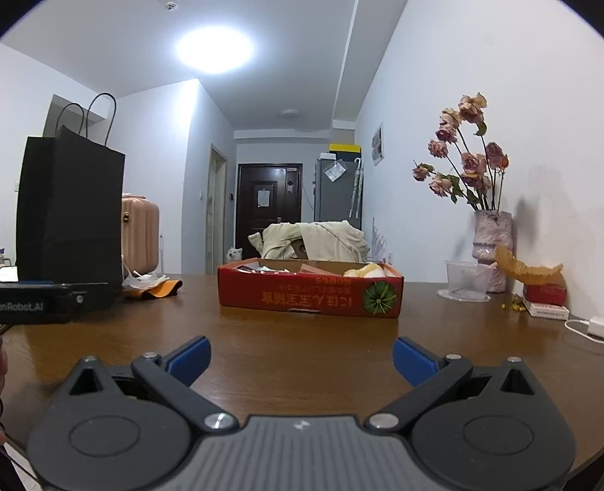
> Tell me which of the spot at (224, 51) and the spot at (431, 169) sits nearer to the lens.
spot at (431, 169)
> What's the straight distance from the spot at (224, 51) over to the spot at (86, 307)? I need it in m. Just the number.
2.88
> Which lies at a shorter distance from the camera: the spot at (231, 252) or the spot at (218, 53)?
spot at (218, 53)
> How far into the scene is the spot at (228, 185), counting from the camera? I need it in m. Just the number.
4.43
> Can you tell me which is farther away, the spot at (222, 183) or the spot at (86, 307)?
spot at (222, 183)
